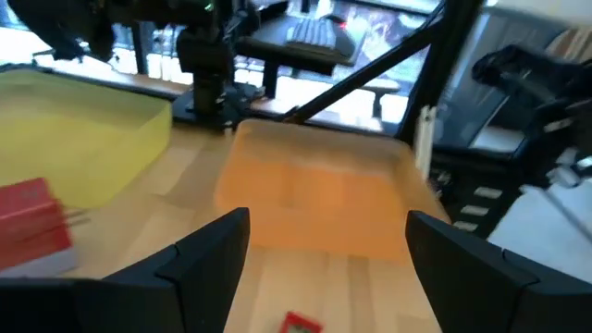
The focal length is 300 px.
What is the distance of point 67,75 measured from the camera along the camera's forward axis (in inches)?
22.91

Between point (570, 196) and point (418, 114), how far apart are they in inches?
91.35

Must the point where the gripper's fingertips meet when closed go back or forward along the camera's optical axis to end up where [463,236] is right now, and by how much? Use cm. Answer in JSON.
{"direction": "back", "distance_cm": 2.8}

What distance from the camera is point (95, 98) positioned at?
485 mm

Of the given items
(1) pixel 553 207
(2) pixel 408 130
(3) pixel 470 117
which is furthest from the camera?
(1) pixel 553 207

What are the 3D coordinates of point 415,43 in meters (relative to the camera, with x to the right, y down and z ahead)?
(0.173, -0.187, 0.440)

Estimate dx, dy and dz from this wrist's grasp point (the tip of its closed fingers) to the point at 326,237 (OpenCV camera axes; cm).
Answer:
(2.1, 5.7, 22.5)

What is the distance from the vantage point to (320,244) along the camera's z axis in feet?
1.125

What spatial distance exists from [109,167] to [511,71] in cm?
59.4

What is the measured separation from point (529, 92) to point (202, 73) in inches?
20.42

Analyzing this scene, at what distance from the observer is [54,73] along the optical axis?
58.2cm

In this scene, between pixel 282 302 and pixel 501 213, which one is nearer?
pixel 282 302

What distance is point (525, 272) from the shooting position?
6.2 cm

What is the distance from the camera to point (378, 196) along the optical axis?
1.484ft

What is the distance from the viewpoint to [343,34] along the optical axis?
993 mm

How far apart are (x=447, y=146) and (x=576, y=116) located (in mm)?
183

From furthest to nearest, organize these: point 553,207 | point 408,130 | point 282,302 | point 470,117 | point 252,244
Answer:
point 553,207 → point 470,117 → point 408,130 → point 252,244 → point 282,302

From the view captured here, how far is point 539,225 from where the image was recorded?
1744 mm

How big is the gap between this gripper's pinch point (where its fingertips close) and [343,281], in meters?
0.239

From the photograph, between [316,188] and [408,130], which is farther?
[408,130]

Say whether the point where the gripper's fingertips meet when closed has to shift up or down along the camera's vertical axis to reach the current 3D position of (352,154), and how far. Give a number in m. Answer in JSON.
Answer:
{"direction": "up", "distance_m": 0.043}

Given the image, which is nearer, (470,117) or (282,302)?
(282,302)

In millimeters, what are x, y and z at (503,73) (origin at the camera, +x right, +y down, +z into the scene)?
(326, -153, 472)

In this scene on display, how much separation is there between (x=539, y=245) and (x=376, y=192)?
1685mm

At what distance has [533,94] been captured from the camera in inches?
17.81

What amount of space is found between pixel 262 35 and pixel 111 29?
0.563m

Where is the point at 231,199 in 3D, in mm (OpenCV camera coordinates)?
(-89, 40, 398)
